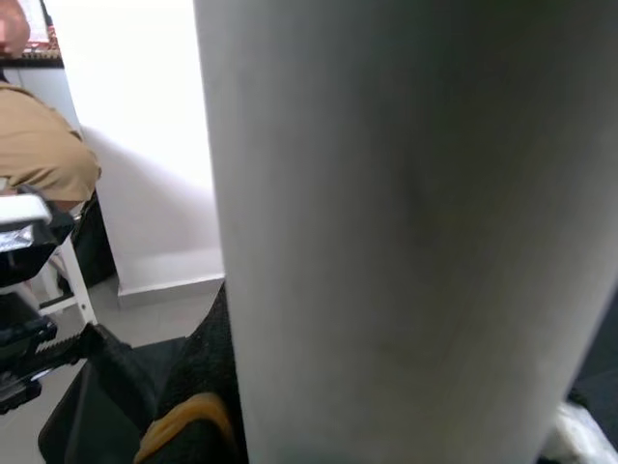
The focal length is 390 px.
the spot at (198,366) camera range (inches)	2.7
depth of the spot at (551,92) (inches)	1.7
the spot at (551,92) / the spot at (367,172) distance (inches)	0.9
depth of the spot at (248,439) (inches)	2.6
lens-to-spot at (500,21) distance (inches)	1.6
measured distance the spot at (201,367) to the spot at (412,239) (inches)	1.7
